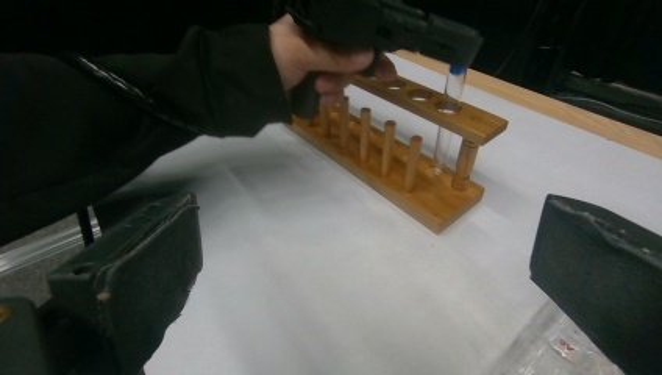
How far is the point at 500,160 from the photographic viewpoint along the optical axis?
36.8 cm

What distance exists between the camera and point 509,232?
29.1 cm

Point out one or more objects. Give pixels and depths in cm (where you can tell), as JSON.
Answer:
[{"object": "rack", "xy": [406, 167]}, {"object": "tube", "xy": [455, 85], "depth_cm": 27.4}]

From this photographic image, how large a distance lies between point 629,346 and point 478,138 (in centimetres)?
21.0

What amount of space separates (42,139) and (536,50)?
1.718m

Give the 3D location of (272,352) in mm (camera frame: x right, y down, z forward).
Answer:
(-37, 107, 219)

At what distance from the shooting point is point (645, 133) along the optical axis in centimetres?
43.5

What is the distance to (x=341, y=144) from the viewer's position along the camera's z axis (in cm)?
36.1

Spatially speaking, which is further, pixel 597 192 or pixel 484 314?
pixel 597 192

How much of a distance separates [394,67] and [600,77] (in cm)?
210.2

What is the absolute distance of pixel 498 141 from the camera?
0.395m

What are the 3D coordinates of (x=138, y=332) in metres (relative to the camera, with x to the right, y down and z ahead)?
(-0.036, 0.027, 0.063)

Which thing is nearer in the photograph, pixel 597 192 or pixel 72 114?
pixel 72 114

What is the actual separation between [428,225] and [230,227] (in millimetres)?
174

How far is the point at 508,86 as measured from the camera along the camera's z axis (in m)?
0.542

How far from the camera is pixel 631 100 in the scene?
1.676 m

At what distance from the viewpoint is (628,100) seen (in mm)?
1678

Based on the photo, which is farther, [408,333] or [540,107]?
[540,107]
